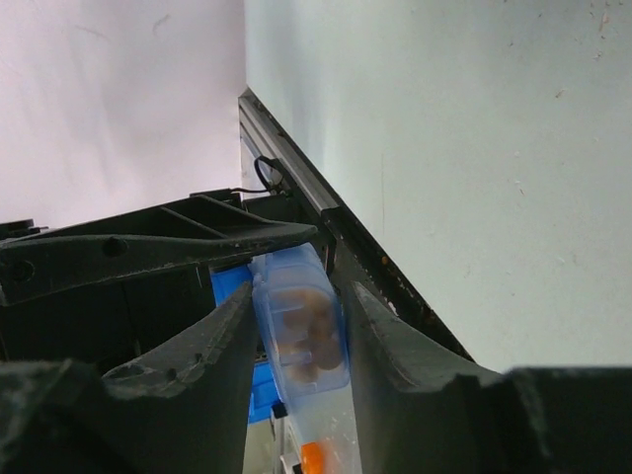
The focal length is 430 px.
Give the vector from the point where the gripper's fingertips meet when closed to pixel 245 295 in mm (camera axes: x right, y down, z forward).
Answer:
(-16, 0, -25)

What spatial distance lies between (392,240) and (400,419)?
26.8cm

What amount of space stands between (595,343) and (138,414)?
19.6cm

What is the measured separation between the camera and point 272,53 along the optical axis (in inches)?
20.54

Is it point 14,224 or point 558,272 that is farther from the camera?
point 14,224

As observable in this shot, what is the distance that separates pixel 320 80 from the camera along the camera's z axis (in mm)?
401

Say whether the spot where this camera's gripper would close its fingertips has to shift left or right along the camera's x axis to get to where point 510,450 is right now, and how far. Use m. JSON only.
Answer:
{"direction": "right", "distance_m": 0.023}

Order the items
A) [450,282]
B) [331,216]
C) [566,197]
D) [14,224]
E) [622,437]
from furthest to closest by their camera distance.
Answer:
[331,216], [14,224], [450,282], [566,197], [622,437]

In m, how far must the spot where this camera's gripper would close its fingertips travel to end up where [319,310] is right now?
0.024

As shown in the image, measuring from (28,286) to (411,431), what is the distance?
15.1cm

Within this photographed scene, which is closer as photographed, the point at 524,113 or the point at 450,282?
the point at 524,113

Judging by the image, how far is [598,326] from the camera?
0.181 meters

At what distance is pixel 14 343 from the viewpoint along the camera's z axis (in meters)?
0.164

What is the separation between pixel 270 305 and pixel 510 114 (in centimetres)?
15.3

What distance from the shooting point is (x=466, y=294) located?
0.846 feet

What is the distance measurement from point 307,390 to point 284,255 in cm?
5.4

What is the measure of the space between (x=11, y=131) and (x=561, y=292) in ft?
2.388

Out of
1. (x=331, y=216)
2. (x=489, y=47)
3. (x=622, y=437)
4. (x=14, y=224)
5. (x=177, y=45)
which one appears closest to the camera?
(x=622, y=437)

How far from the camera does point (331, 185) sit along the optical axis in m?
0.420

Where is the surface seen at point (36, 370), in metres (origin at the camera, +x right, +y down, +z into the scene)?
(-0.023, 0.011, 0.034)

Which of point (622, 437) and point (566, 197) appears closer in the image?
point (622, 437)

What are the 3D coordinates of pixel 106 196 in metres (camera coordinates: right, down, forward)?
(-0.367, -0.072, 0.728)

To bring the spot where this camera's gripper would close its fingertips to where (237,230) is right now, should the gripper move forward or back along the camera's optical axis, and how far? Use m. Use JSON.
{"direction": "forward", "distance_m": 0.043}

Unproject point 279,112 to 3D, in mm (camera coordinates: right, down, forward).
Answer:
(-46, -156, 529)

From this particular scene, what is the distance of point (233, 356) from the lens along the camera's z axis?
9.6 cm

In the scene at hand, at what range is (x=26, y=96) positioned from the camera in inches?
23.48

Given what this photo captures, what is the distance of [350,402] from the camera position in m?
0.475
